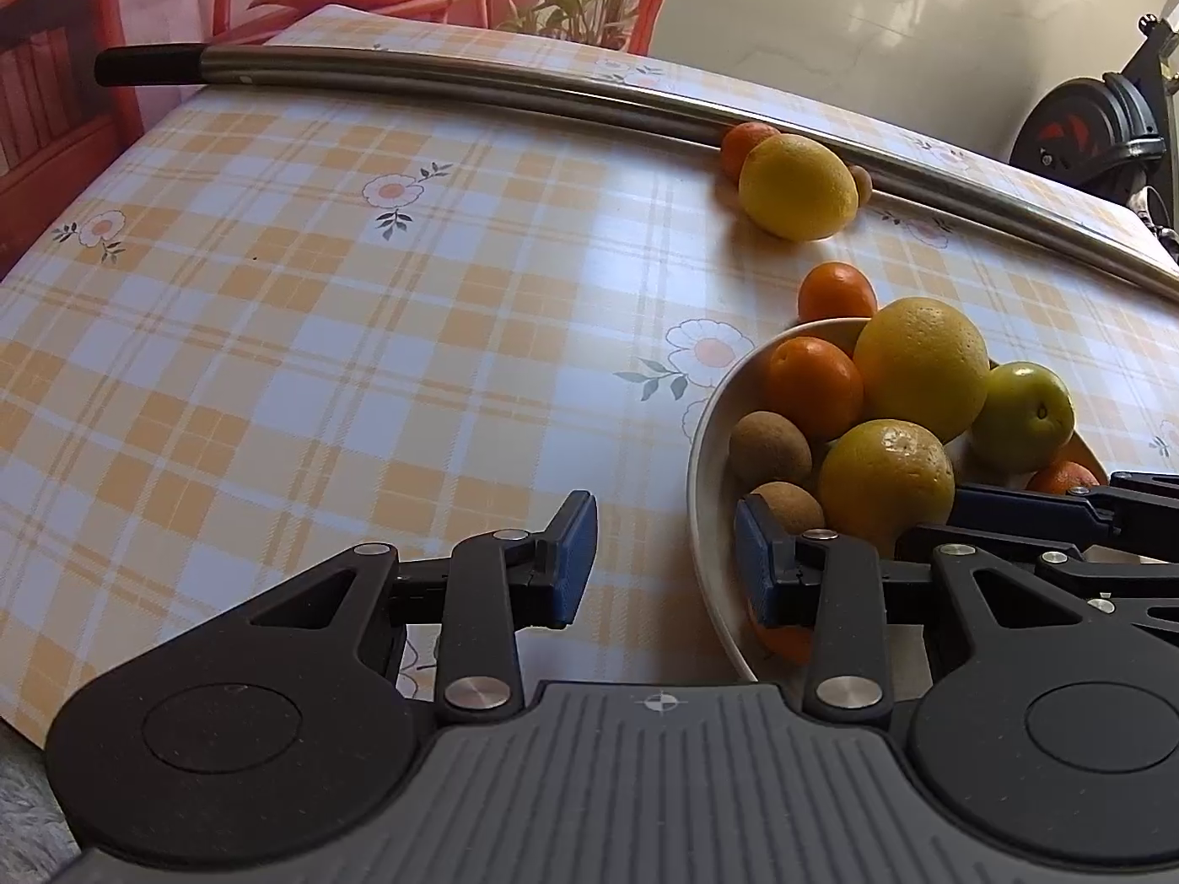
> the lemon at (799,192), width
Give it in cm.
6.3 centimeters
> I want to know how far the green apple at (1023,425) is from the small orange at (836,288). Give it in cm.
9.9 centimeters
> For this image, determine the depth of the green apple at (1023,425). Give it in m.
0.217 meters
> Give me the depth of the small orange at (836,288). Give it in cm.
26.5 centimeters
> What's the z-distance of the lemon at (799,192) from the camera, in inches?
11.8 inches
